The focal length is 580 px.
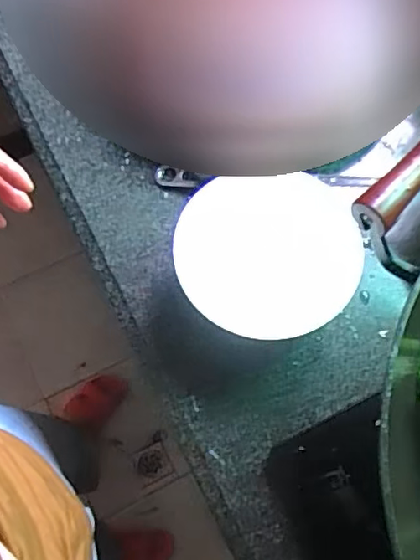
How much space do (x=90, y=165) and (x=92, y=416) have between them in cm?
83.9

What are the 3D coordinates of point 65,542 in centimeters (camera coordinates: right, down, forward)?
(-10.6, 19.6, 41.5)

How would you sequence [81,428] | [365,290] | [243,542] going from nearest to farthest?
[243,542]
[365,290]
[81,428]

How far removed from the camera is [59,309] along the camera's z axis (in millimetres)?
1408

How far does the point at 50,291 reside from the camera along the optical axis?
55.95 inches

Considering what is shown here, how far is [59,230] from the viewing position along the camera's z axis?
56.65 inches

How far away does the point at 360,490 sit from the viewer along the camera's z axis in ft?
1.50

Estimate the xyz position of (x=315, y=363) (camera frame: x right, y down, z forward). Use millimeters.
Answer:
(96, 78, 517)

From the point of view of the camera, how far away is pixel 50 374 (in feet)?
4.46

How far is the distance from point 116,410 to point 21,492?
0.93 m

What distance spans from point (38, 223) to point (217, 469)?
3.588 ft

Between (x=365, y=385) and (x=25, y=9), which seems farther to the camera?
(x=25, y=9)

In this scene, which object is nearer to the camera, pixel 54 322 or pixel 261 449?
pixel 261 449

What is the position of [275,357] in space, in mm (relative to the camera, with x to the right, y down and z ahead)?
(60, 73, 524)

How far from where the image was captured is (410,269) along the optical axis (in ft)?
1.23

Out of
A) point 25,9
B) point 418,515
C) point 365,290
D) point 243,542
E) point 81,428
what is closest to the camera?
point 418,515

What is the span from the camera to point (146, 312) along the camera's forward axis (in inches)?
21.23

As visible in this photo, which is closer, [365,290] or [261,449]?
[261,449]

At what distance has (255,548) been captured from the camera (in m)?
0.46

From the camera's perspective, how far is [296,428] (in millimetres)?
493

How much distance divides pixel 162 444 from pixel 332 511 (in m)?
0.90

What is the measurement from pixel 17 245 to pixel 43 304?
6.45 inches

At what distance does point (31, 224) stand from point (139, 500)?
712mm
